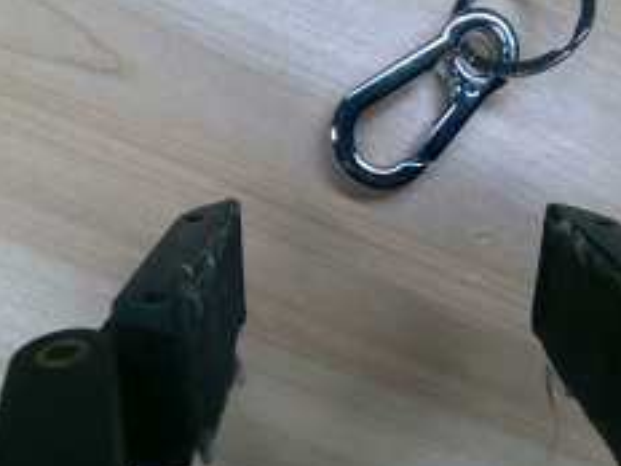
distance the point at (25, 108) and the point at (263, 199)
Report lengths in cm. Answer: Looks like 5.3 centimetres.
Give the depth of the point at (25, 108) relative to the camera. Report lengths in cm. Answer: About 12.4 centimetres from the camera.
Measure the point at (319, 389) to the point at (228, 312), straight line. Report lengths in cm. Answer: I'd say 4.4 centimetres.
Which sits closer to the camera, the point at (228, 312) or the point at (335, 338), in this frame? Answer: Looks like the point at (228, 312).
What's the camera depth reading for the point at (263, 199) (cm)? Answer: Around 12.6 centimetres.
